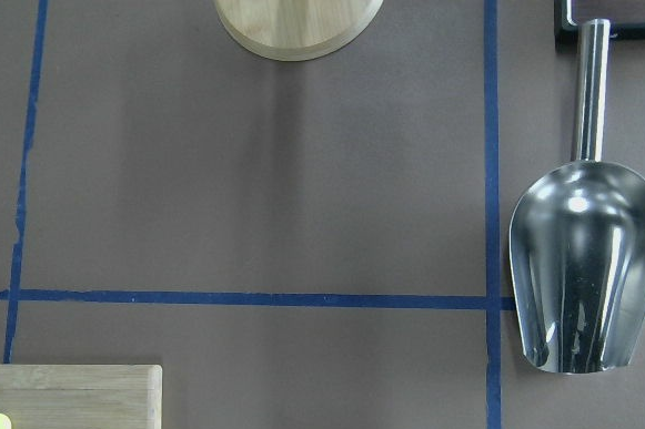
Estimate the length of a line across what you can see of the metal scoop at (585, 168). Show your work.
Physical size ≈ 23.7 cm
Endpoints: (585, 23), (585, 371)
Apparent size = 371 − 23 = 348 px
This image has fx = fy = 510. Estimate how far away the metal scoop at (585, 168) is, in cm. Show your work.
Depth = focal length × physical size / apparent size = 510 × 23.7 / 348 = 34.7 cm
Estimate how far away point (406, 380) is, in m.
0.390
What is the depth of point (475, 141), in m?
0.402
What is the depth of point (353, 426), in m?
0.392
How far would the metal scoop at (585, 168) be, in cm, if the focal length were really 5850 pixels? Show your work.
Depth = focal length × physical size / apparent size = 5850 × 23.7 / 348 = 398.4 cm
